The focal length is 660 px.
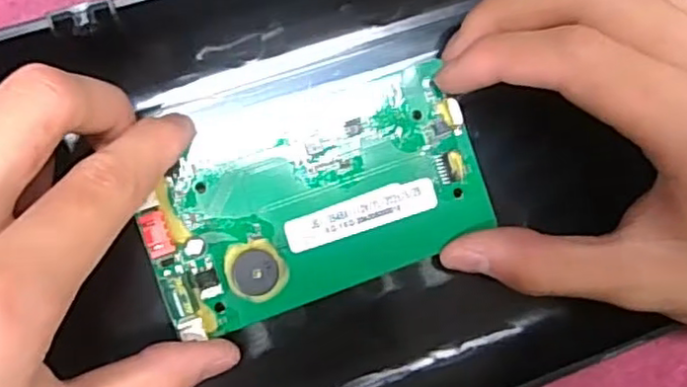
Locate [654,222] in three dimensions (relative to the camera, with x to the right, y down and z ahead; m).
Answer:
(0.088, 0.008, 0.187)

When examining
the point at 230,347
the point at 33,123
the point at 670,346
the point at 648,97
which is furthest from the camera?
the point at 670,346

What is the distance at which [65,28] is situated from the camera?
0.16 metres

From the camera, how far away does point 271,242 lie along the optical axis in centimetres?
20.5

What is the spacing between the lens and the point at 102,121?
174mm

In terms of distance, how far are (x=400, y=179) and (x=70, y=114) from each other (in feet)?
0.33

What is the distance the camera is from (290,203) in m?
0.21

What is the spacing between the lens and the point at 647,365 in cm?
23.6

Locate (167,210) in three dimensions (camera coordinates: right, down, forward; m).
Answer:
(-0.052, 0.005, 0.197)

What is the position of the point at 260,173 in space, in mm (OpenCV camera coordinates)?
(-26, -6, 206)

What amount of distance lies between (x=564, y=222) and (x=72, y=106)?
18.1 centimetres

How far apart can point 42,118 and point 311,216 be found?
0.279 feet

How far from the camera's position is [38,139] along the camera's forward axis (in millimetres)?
151

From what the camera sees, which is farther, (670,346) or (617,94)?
(670,346)

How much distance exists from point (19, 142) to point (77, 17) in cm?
3.3

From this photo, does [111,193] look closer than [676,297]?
Yes

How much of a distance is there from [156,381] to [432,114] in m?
0.12

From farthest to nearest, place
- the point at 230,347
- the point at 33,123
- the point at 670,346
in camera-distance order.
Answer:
the point at 670,346 → the point at 230,347 → the point at 33,123

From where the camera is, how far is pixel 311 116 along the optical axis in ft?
0.69

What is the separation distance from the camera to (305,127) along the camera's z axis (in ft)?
0.69

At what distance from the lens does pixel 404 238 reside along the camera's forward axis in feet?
0.70

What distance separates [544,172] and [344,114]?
91 mm

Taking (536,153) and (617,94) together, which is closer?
(617,94)
